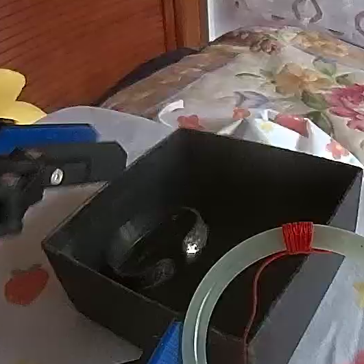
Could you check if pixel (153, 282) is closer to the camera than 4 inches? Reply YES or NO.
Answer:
NO.
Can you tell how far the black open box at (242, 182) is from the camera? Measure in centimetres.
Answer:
Roughly 26.6 centimetres.
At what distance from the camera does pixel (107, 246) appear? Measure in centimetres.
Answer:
Roughly 25.1 centimetres.
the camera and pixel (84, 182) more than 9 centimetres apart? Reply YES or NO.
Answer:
YES.
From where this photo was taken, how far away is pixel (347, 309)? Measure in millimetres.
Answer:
Roughly 213 millimetres.
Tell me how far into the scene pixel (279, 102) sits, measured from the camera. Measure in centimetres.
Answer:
Roughly 100.6 centimetres.
